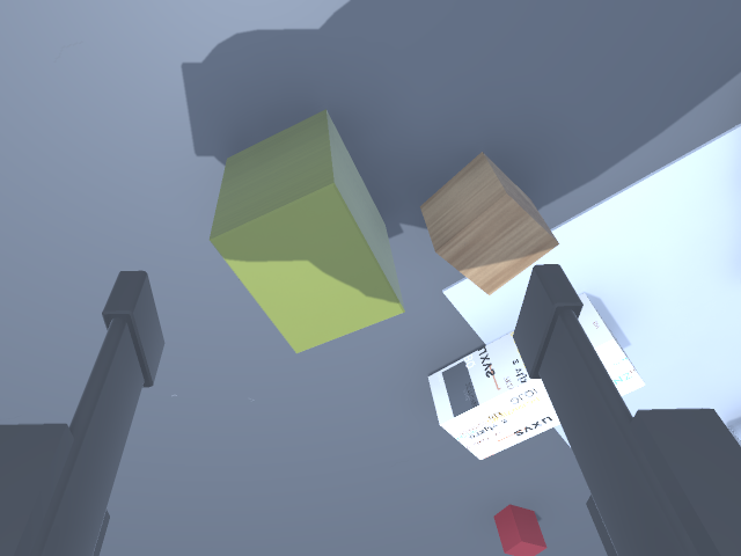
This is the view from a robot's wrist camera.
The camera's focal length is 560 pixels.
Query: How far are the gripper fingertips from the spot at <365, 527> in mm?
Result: 384
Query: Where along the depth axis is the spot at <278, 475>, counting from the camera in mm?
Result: 411
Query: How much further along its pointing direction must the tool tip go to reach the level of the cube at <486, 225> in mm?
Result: 92
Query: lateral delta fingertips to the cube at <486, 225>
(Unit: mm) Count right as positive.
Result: +67
